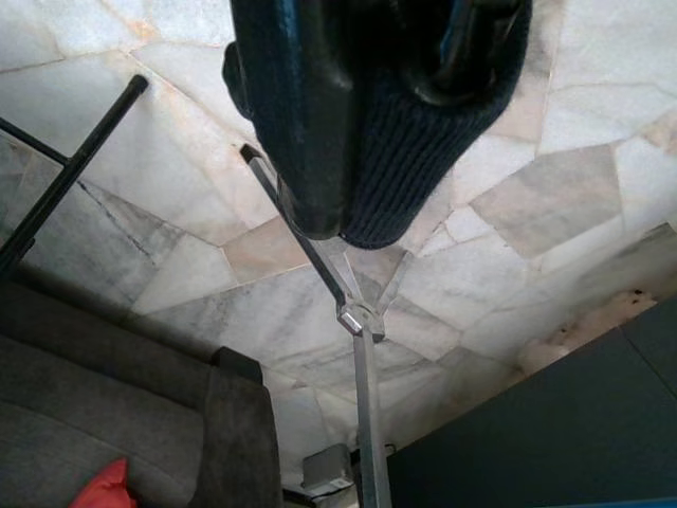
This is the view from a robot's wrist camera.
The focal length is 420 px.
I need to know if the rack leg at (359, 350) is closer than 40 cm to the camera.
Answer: Nope
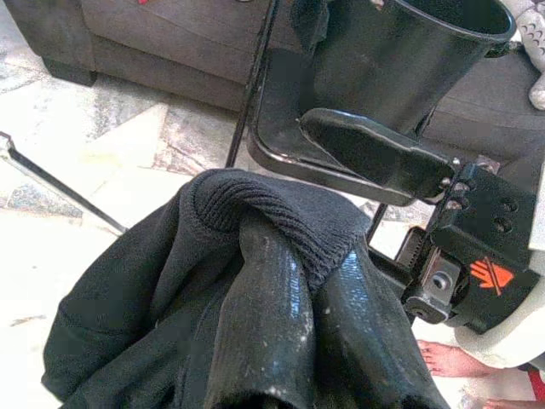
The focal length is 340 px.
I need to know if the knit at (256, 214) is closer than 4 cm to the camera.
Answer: Nope
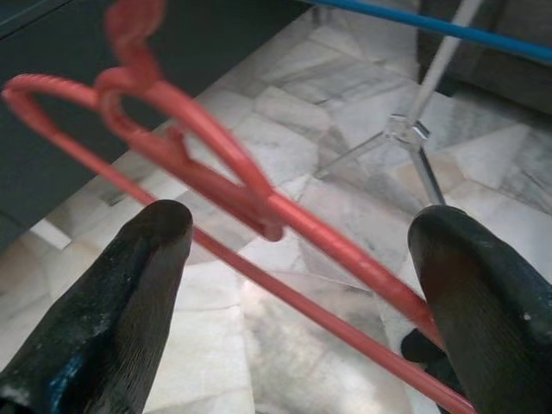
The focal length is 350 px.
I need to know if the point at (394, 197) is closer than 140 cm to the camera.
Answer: Yep
